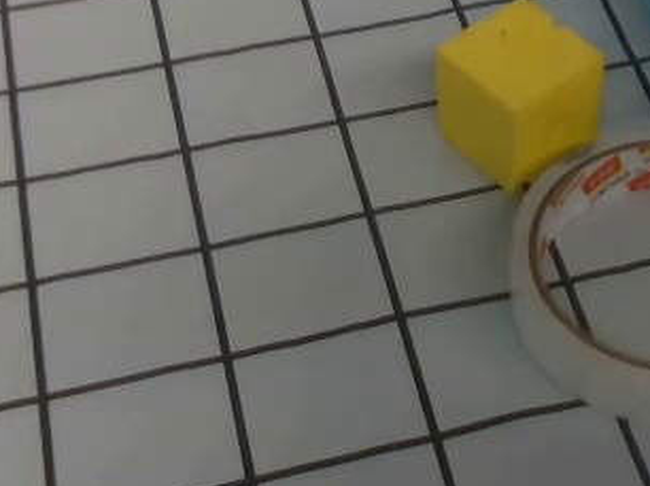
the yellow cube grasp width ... 53 mm.
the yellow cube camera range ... 378 mm.
